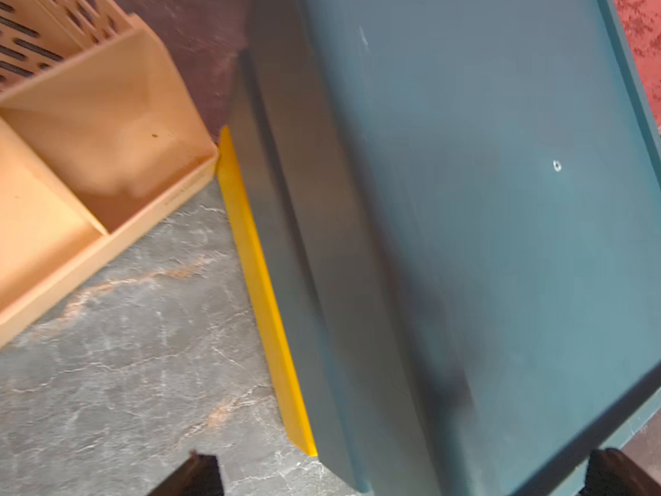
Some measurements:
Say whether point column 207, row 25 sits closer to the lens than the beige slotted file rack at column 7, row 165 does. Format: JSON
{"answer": false}
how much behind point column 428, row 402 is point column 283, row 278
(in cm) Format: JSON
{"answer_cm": 10.4}
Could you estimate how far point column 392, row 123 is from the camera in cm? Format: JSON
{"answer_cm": 12.5}
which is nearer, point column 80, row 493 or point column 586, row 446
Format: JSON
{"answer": "point column 586, row 446"}
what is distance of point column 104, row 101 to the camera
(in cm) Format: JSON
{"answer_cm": 26.8}
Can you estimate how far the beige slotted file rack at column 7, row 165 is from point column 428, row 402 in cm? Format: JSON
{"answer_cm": 26.4}
